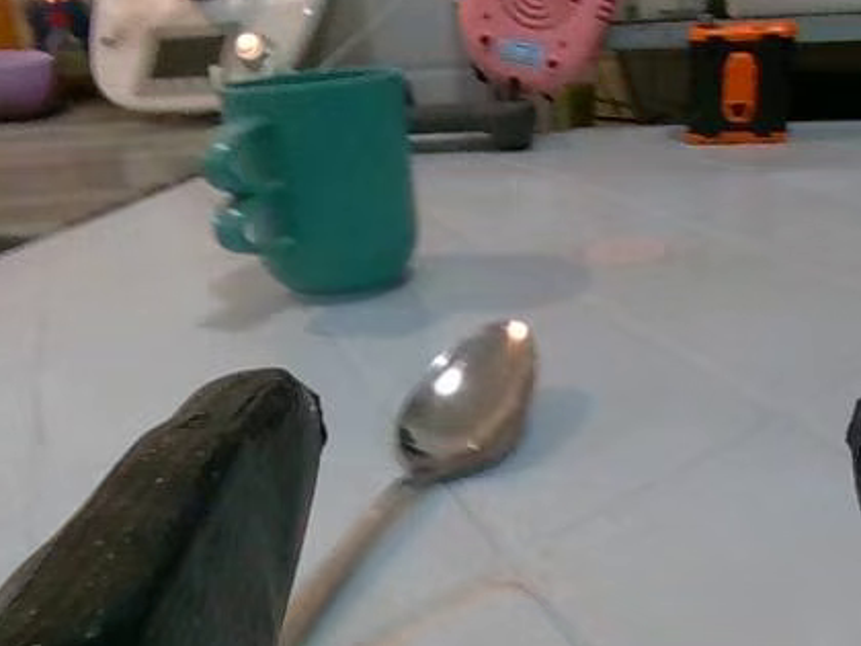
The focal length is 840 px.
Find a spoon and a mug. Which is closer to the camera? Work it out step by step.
Spoon: at (462, 417), depth ≈ 25.0 cm
Mug: at (308, 154), depth ≈ 34.4 cm
Comparison: 25.0 < 34.4
Closer to the camera: spoon
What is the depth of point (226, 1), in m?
0.905
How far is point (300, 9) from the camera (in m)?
0.872
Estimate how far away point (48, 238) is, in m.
0.532
